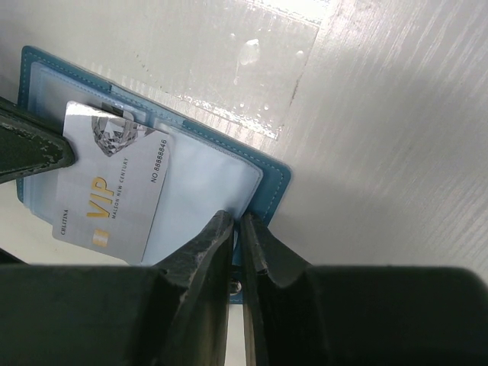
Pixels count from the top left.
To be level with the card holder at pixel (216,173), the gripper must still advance 16mm.
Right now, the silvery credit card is 74mm from the gripper tips.
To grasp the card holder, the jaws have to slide left.
